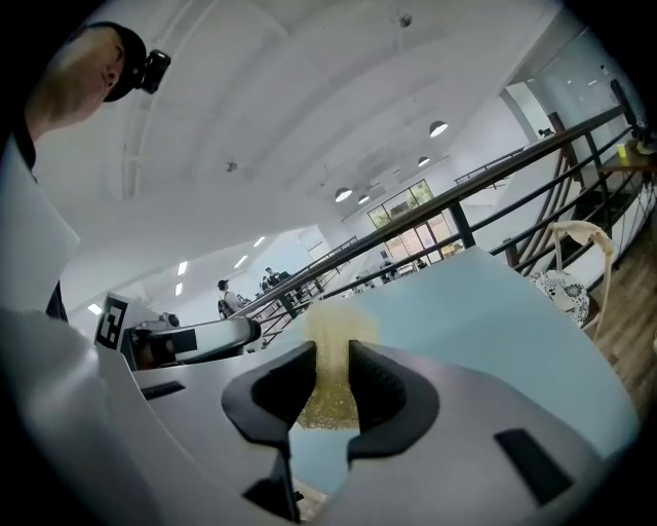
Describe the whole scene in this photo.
This is a tilted, wide-angle view inside a bright room with a high white ceiling and dark railings running across it. A gripper with black jaws is over a pale blue surface, and someone in a dark cap looks in from the upper left. Ceiling lights, windows and another person can be seen in the background.

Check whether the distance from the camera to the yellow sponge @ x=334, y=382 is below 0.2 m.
Yes

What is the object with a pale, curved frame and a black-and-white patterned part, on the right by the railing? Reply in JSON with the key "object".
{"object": "chair"}

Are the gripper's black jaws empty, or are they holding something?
The jaws have a pale yellow, sponge-like object between them.

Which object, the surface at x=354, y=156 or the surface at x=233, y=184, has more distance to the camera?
For the surface at x=354, y=156 versus the surface at x=233, y=184, the deeper object is the surface at x=354, y=156.

